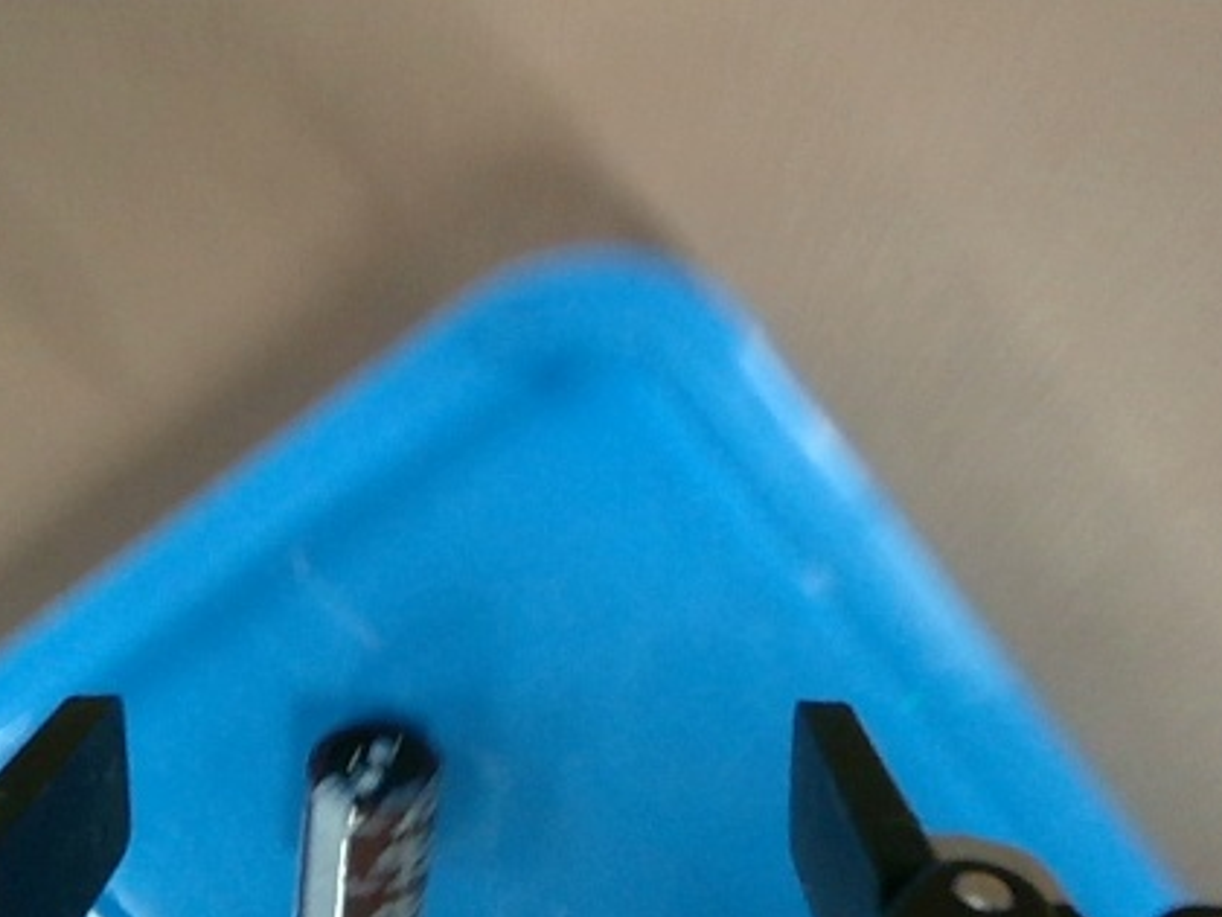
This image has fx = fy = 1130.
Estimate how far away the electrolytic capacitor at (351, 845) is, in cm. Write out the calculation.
Actual span ≈ 3.1 cm
Endpoints: (303, 841), (433, 853)
Span in pixels = √((433 - 303)² + (853 - 841)²) = 131 px
Depth = focal length · actual span / span in pixels = 1130 · 3.1 / 131 = 26.7 cm
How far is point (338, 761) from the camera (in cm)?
26.6
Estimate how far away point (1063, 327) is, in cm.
23.4
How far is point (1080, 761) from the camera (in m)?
0.264
